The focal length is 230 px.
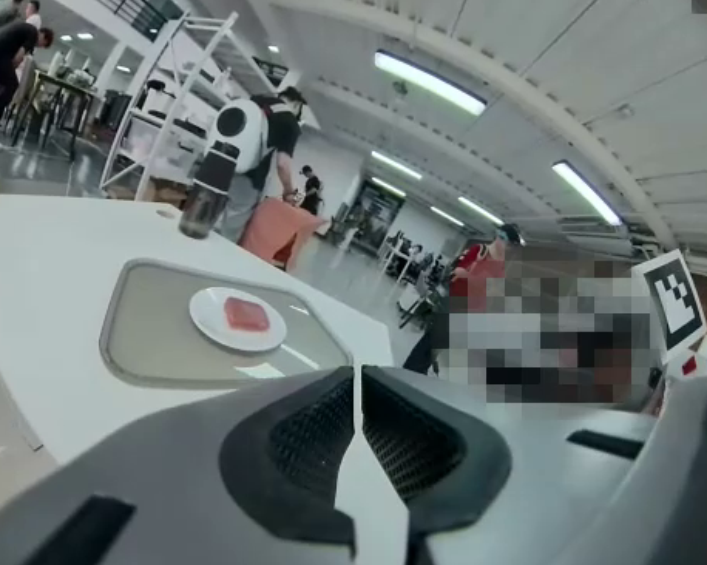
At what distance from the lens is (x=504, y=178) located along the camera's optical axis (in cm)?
327.1

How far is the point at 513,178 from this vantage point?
3.221 m

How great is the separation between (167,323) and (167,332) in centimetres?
1.8

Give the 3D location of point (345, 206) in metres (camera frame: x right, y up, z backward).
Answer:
(-0.178, 1.558, -4.585)

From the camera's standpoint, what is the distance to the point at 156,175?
4.537ft

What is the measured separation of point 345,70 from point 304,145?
197.1 centimetres

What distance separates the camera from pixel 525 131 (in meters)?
2.003

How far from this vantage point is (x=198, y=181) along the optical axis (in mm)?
469

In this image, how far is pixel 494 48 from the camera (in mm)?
1192

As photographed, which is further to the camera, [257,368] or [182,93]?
[182,93]

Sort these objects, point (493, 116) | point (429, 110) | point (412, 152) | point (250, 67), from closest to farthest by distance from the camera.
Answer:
1. point (250, 67)
2. point (493, 116)
3. point (429, 110)
4. point (412, 152)

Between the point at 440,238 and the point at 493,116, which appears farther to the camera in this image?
the point at 440,238

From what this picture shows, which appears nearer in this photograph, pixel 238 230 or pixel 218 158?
pixel 218 158

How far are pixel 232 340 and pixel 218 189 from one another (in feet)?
1.311

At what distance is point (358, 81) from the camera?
2.695 m

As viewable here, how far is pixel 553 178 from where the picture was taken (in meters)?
2.499

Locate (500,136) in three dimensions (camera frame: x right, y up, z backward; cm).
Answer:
(195.8, 186.8, -238.4)

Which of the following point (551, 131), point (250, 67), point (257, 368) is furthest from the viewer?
point (551, 131)

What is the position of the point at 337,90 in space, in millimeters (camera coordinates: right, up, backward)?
(-287, 3180, -3102)

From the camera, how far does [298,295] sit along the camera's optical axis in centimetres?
55.2

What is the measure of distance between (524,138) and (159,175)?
3.819m

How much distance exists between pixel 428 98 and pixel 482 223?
9.338 ft

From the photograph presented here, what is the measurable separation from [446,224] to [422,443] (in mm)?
4882
